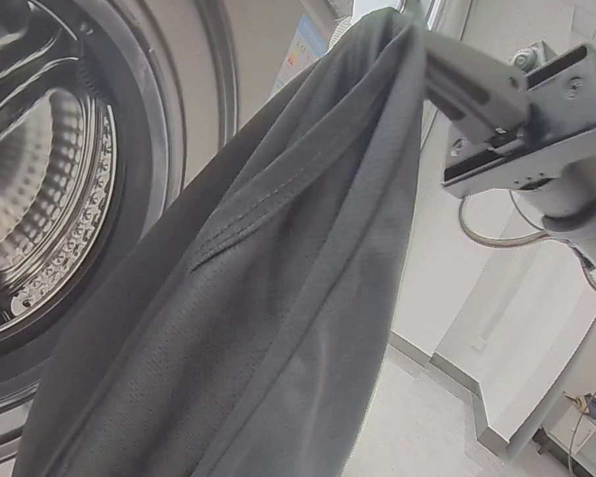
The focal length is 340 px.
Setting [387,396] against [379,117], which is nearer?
[379,117]

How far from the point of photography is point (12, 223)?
0.408 meters

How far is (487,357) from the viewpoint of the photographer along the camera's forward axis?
92.84 inches

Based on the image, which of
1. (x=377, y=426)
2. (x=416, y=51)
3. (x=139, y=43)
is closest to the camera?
(x=416, y=51)

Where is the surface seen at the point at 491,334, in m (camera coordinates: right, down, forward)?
(1.436, 0.602, 2.387)

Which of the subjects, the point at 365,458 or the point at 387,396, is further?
the point at 387,396

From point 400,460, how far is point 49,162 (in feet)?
4.153

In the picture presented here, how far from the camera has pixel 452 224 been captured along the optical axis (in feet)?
7.607

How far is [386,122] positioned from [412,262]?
2405 mm

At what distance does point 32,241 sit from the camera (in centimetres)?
44.4

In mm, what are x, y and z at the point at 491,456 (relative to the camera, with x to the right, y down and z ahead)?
(1056, 989, 1464)

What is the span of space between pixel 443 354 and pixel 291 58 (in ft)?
8.815

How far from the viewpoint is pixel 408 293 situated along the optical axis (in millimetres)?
2393

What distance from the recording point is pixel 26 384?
201mm

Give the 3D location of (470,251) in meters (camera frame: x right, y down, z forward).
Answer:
(1.141, 0.037, 2.284)

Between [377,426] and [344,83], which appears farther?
[377,426]

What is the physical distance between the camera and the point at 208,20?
0.245 m

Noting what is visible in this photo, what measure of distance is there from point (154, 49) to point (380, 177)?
0.644 ft

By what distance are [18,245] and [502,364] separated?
8.391 ft

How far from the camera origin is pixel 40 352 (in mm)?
226

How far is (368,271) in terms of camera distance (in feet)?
0.378

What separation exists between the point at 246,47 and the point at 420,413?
167.7cm

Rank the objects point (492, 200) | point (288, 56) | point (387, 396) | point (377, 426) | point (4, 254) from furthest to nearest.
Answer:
point (492, 200) > point (387, 396) > point (377, 426) > point (4, 254) > point (288, 56)
